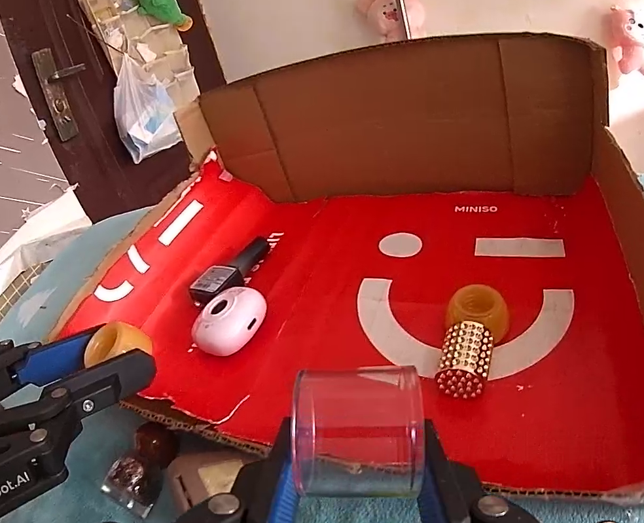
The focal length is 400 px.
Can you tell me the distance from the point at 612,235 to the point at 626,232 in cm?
2.5

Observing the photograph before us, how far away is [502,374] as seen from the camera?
0.598 feet

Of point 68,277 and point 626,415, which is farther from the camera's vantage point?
point 68,277

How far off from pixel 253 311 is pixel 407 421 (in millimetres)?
168

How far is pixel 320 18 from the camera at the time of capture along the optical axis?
1.19 m

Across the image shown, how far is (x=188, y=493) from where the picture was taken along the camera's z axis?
14.4cm

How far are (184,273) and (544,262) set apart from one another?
0.28 metres

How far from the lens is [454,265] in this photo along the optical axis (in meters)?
0.27

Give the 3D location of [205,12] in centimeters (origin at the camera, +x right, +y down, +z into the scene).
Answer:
(-44.9, -95.7, 126.6)

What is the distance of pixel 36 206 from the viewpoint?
27.59 inches

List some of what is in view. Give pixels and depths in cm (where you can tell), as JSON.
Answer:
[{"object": "small dark-capped bottle", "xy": [135, 463], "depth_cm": 18.1}, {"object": "beige case", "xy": [200, 479], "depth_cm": 15.1}, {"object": "clear plastic cup", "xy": [358, 431]}]

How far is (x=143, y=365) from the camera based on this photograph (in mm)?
160

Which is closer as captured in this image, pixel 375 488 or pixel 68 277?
pixel 375 488

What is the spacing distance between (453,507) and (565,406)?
125 millimetres

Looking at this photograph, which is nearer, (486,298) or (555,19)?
(486,298)

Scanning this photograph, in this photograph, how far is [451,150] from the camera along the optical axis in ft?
1.03

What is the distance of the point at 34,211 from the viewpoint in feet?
2.28

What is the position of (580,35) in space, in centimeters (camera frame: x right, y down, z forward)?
(76.7, -75.7, 92.2)
